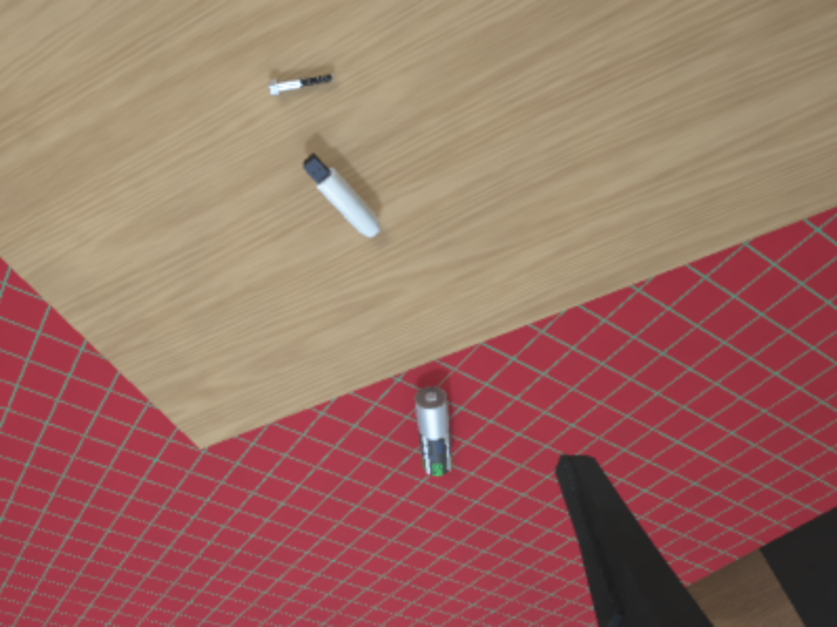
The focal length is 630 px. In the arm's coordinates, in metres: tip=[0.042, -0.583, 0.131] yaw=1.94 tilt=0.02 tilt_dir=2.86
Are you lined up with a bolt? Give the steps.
Bolt: pixel (296, 82)
Where the gripper would land: (302, 57)
Error right in the image ≈ -0.003 m
Error up in the image ≈ -0.010 m
Image right, in the arm's axes = (cos(yaw), sin(yaw)) = (cos(1.94), sin(1.94)) = (-0.361, 0.933)
Image up, in the arm's axes = (-sin(yaw), cos(yaw)) = (-0.933, -0.361)
Move = error right × image right + error up × image up = -0.003 × (-0.361, 0.933) + (-0.010) × (-0.933, -0.361) = (0.010, 0.001) m
Goal = tip + move = (0.042, -0.583) + (0.010, 0.001) = (0.052, -0.582) m
Distance to move = √(0.010² + 0.001²) = 0.010 m
Lined up (within 0.02 m)? 0.010 < 0.02, so yes
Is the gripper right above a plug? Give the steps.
Plug: pixel (342, 196)
Where the gripper would land: (302, 57)
Error right in the image ≈ 0.019 m
Error up in the image ≈ -0.062 m
Image right, in the arm's axes = (cos(yaw), sin(yaw)) = (cos(1.94), sin(1.94)) = (-0.361, 0.933)
Image up, in the arm's axes = (-sin(yaw), cos(yaw)) = (-0.933, -0.361)
Move = error right × image right + error up × image up = 0.019 × (-0.361, 0.933) + (-0.062) × (-0.933, -0.361) = (0.051, 0.040) m
Goal = tip + move = (0.042, -0.583) + (0.051, 0.040) = (0.093, -0.543) m
Distance to move = √(0.051² + 0.040²) = 0.065 m
Lined up (within 0.02 m)? 0.065 ≥ 0.02, so no
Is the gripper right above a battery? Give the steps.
Battery: pixel (433, 430)
Where the gripper would land: (302, 57)
Error right in the image ≈ 0.080 m
Error up in the image ≈ -0.229 m
Image right, in the arm's axes = (cos(yaw), sin(yaw)) = (cos(1.94), sin(1.94)) = (-0.361, 0.933)
Image up, in the arm's axes = (-sin(yaw), cos(yaw)) = (-0.933, -0.361)
Move = error right × image right + error up × image up = 0.080 × (-0.361, 0.933) + (-0.229) × (-0.933, -0.361) = (0.185, 0.157) m
Goal = tip + move = (0.042, -0.583) + (0.185, 0.157) = (0.227, -0.426) m
Distance to move = √(0.185² + 0.157²) = 0.243 m
Lined up (within 0.02 m)? 0.243 ≥ 0.02, so no
